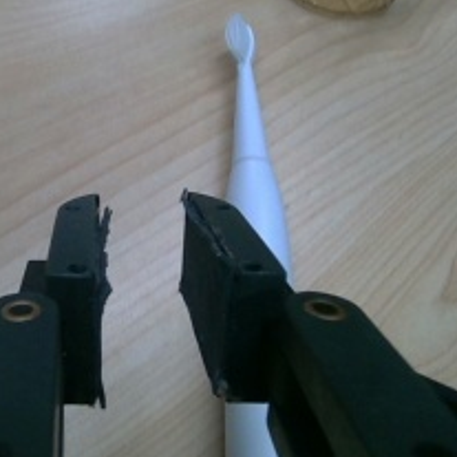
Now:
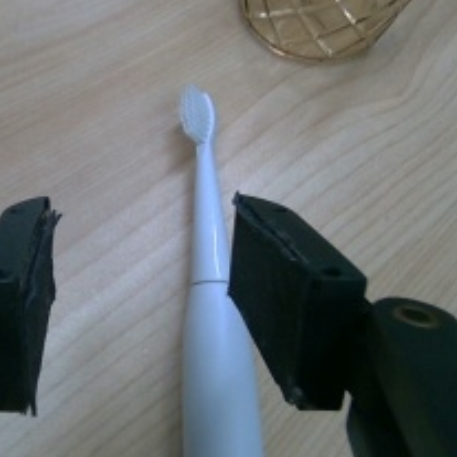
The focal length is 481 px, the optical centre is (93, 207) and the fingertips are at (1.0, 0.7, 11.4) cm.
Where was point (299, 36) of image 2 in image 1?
out of view
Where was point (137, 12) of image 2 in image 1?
out of view
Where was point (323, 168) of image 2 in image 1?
[344, 97]
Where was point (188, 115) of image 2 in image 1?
[233, 36]
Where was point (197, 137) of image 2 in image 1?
[240, 56]
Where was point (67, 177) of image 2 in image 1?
[123, 87]
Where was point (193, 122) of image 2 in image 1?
[236, 42]
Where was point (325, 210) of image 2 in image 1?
[346, 128]
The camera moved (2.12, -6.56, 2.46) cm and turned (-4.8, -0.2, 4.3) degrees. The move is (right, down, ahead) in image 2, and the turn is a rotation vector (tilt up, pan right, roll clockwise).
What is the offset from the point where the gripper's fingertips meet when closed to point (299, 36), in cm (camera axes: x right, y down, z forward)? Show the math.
In image 1: out of view, so can't triangulate
Estimated depth ≈ 21.2 cm
Right of the camera = (x - centre x) · depth / focal length = (299 - 93) · 21.2 / 481 = 9.1 cm
Down from the camera = (y - centre y) · depth / focal length = (36 - 207) · 21.2 / 481 = -7.5 cm
From the fingertips = (right, down, depth) - fingertips = (9.1, -7.5, 21.2) - (1.0, 0.7, 11.4) = (8.1, -8.2, 9.8) cm
If I closed now, would that point be between the fingertips? no
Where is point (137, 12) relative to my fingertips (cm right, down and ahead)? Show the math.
In image 1: out of view, so can't triangulate
Estimated depth ≈ 23.3 cm
Right of the camera = (x - centre x) · depth / focal length = (137 - 93) · 23.3 / 481 = 2.1 cm
Down from the camera = (y - centre y) · depth / focal length = (12 - 207) · 23.3 / 481 = -9.4 cm
From the fingertips = (right, down, depth) - fingertips = (2.1, -9.4, 23.3) - (1.0, 0.7, 11.4) = (1.1, -10.1, 11.9) cm
If I closed now, would that point be between the fingertips? no
